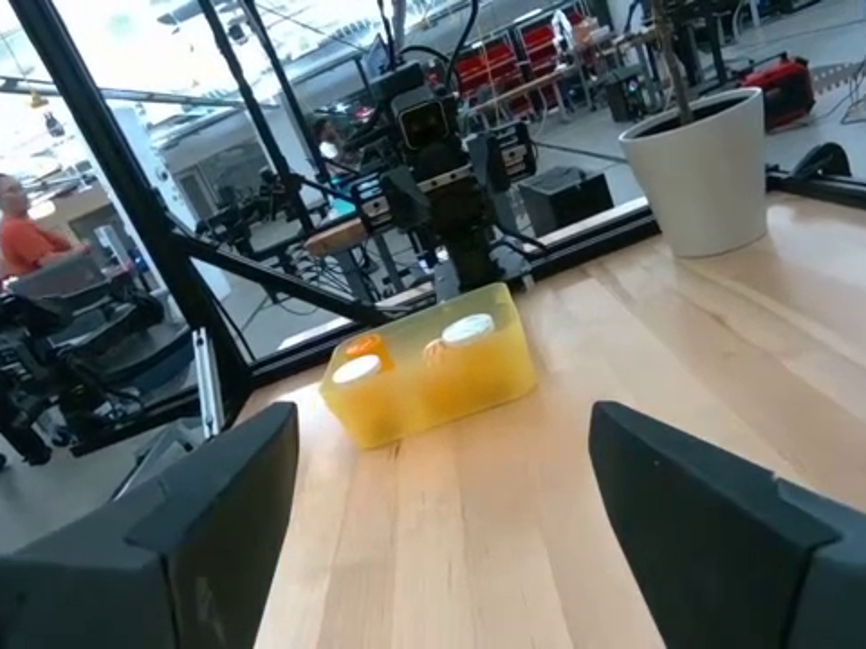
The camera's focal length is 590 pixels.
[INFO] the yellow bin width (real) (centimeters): 17.8
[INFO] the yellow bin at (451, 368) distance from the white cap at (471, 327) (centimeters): 4.3
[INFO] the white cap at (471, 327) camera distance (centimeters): 50.8
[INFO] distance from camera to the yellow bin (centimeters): 49.2
